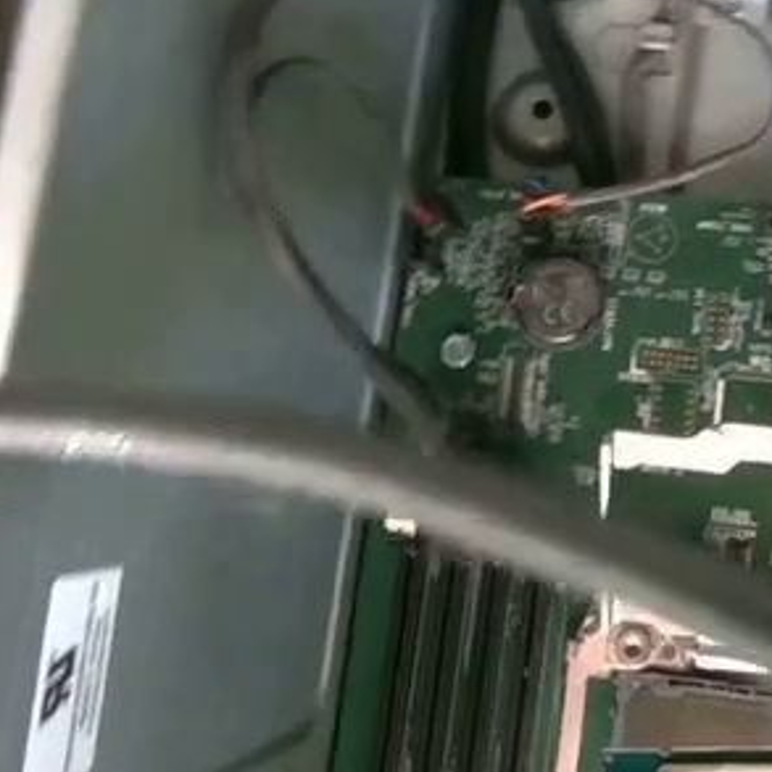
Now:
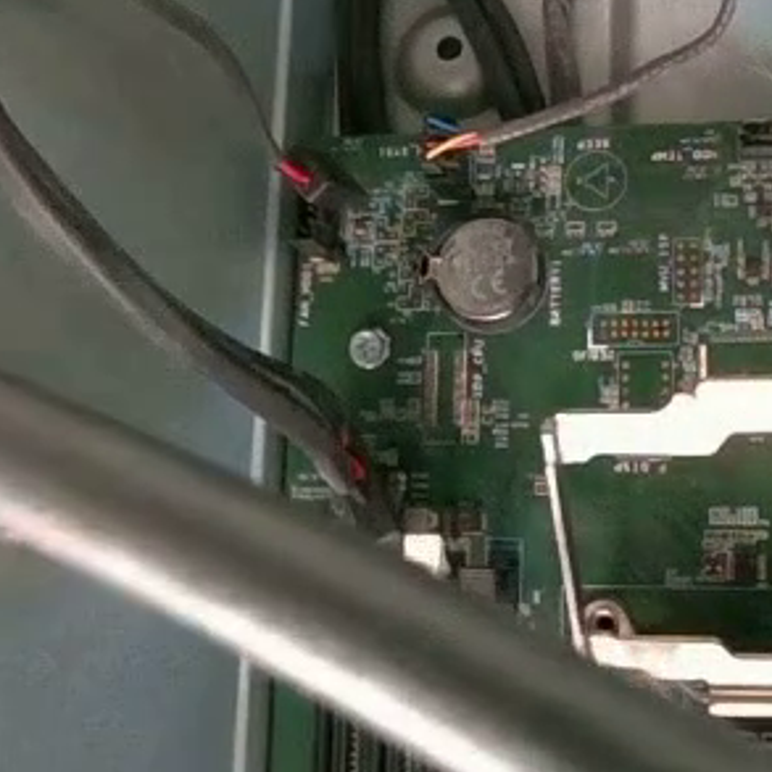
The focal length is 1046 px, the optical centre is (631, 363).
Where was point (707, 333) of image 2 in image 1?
[726, 371]
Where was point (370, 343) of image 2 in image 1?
[458, 346]
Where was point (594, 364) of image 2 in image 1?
[634, 385]
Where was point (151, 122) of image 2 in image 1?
[328, 173]
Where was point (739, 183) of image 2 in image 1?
[765, 254]
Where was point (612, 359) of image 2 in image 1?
[649, 382]
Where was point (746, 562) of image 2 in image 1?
[736, 552]
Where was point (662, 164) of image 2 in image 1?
[706, 231]
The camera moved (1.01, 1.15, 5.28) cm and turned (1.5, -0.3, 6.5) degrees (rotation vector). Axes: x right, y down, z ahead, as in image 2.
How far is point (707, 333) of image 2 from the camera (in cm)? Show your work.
In image 1: (726, 371)
Lens distortion: small
With the camera's turn undone = (726, 371) rotated by (-1.5, 0.3, -6.5) degrees = (733, 387)
Disparity in y = 387 − 333 = 54 px
Pixels from centre = 387 − 363 = 24 px
Depth = (focal length × move down − pixels from centre × move ahead) ÷ disparity = (1046 × 1.15 − 24 × 5.28) ÷ 54 = (1202.9 − 126.72) ÷ 54 = 1076.18 ÷ 54 = 19.9 cm
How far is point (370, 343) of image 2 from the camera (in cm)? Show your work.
In image 1: (458, 346)
Lens distortion: small
With the camera's turn undone = (458, 346) rotated by (-1.5, 0.3, -6.5) degrees = (464, 393)
Disparity in x = 464 − 370 = 94 px
Pixels from centre = 464 − 631 = -167 px
Depth = (focal length × move right − pixels from centre × move ahead) ÷ disparity = (1046 × 1.01 − (-167) × 5.28) ÷ 94 = (1056.46 − (-881.76)) ÷ 94 = 1938.22 ÷ 94 = 20.6 cm
